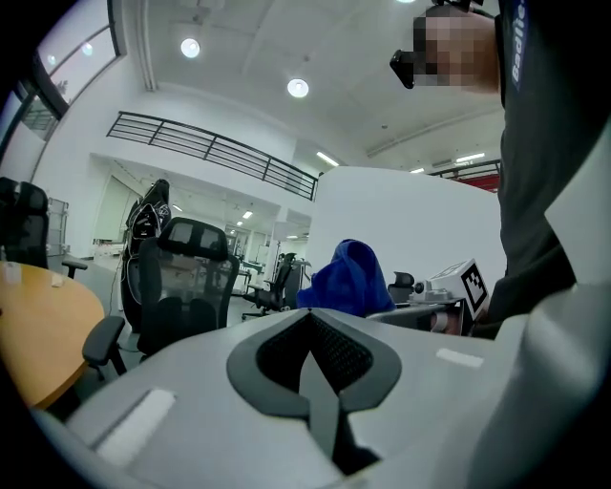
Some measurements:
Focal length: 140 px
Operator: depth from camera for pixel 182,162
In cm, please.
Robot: 230.8 cm.
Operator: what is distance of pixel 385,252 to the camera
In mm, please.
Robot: 2045 mm.
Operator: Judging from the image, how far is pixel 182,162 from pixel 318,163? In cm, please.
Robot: 435.6 cm.
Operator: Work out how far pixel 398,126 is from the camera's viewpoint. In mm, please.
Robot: 3644 mm.
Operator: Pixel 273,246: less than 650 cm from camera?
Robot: Yes.
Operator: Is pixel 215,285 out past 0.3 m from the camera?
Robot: Yes.
